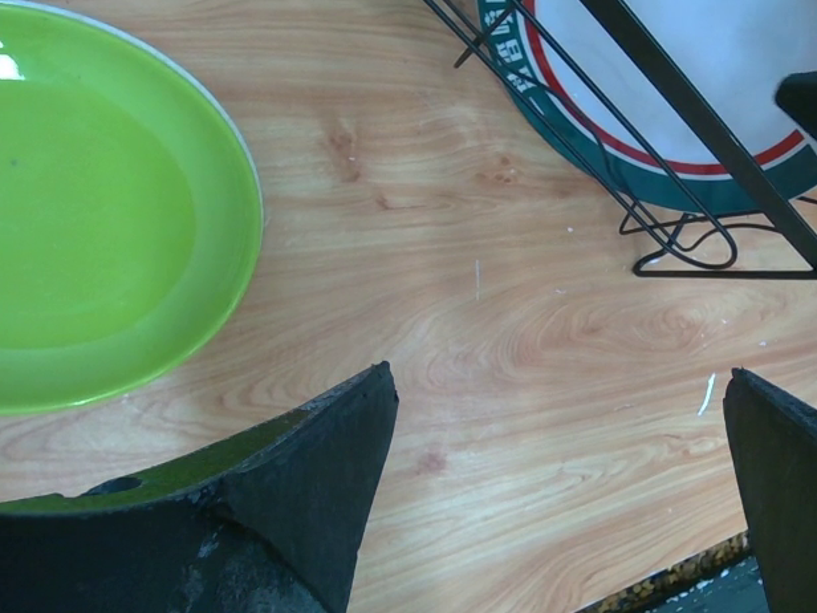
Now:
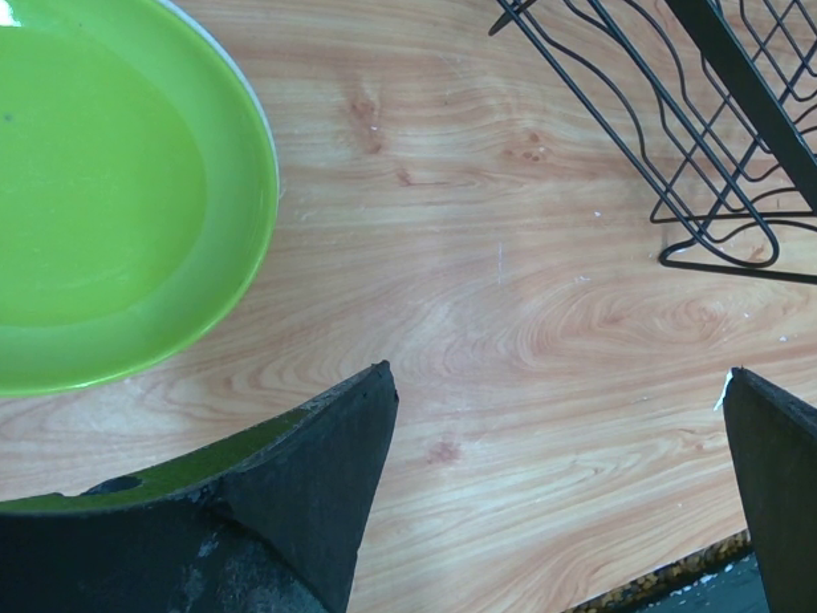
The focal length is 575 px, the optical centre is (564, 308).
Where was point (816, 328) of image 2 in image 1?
[795, 332]
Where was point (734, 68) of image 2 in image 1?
[669, 82]
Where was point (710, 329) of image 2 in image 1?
[688, 336]
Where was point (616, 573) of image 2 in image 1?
[609, 580]
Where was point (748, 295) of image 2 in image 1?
[725, 302]
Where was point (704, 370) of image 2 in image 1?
[686, 377]
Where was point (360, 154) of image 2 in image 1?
[339, 182]
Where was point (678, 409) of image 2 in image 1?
[662, 415]
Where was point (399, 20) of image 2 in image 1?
[372, 59]
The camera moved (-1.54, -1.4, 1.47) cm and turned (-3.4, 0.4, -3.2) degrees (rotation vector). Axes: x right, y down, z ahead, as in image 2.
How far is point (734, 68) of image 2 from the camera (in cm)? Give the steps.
In image 1: (669, 82)
Lens distortion: small
Corrected for the turn = (669, 82) rotated by (3.4, -0.4, 3.2) degrees = (681, 48)
Shift in x = 681 - 734 = -53 px
Pixels from centre = 681 - 564 = 117 px
Depth = (focal length * move right - pixels from centre * move ahead) / shift = (575 * (-1.54) - 117 * 1.47) / (-53) = (-885.5 - 171.99) / (-53) = -1057.49 / (-53) = 20.0 cm
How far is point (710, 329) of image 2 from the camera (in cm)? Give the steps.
In image 1: (688, 336)
Lens distortion: small
Corrected for the turn = (688, 336) rotated by (3.4, -0.4, 3.2) degrees = (683, 309)
Shift in x = 683 - 710 = -27 px
Pixels from centre = 683 - 564 = 119 px
Depth = (focal length * move right - pixels from centre * move ahead) / shift = (575 * (-1.54) - 119 * 1.47) / (-27) = (-885.5 - 174.93) / (-27) = -1060.43 / (-27) = 39.3 cm
